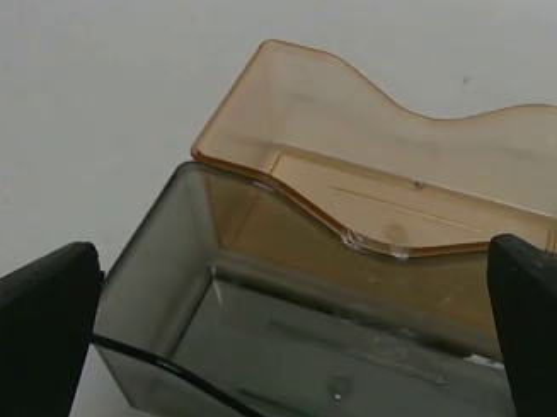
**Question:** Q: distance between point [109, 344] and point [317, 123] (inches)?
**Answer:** 6 inches

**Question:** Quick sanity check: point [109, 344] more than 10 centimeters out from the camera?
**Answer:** yes

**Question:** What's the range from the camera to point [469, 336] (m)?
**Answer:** 0.27 meters

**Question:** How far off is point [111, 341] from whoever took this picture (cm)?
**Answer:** 23 centimeters

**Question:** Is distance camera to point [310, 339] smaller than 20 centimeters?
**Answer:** no

